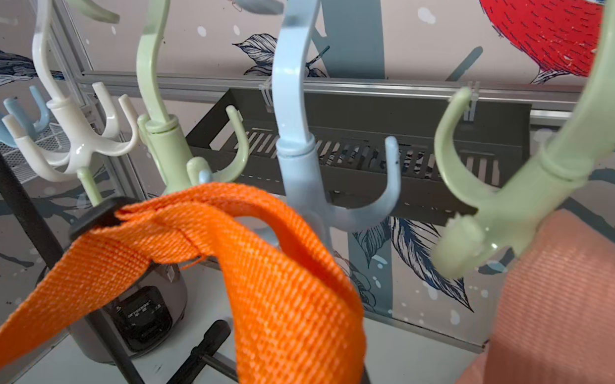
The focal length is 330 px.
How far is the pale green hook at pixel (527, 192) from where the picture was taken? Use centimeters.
10.5cm.

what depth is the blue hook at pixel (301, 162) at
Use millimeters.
127mm.

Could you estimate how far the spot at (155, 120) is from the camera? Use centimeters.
16.6cm.

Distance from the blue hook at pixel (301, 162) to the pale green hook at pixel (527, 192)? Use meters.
0.079m.

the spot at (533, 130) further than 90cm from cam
Nope.

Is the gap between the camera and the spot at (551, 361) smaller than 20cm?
Yep.

